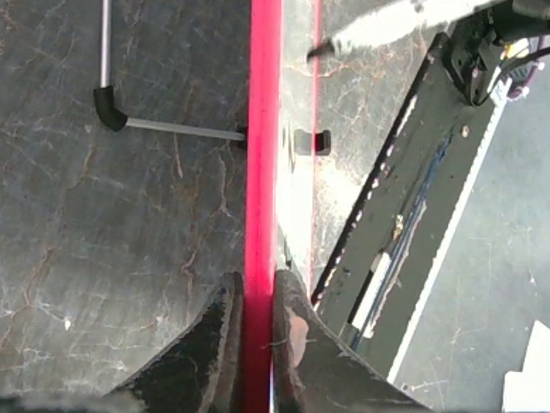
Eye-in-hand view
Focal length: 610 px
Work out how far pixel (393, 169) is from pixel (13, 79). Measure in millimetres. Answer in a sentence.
A straight line from pixel (393, 169) to pixel (13, 79) would be 321 mm long.
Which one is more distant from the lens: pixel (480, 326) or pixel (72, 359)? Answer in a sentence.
In this photo, of pixel (480, 326) and pixel (72, 359), the more distant one is pixel (480, 326).
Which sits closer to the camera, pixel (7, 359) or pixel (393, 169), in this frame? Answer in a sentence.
Between pixel (7, 359) and pixel (393, 169), the one closer to the camera is pixel (7, 359).
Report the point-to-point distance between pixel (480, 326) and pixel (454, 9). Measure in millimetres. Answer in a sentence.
A string stretched from pixel (480, 326) to pixel (454, 9) would measure 542 mm.
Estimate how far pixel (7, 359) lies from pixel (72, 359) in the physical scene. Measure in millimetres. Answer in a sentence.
The actual distance between pixel (72, 359) and pixel (7, 359) is close to 35 mm.
